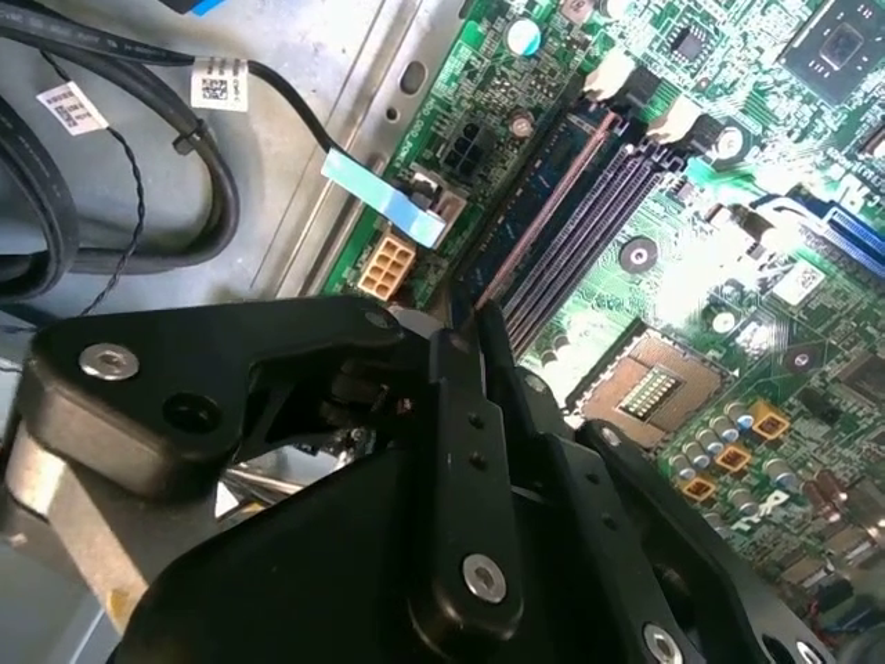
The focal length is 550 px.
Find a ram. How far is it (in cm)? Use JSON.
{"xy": [534, 228], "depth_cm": 14.2}
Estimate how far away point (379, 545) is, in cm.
7.0
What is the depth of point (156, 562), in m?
0.060
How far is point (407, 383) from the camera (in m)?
0.113
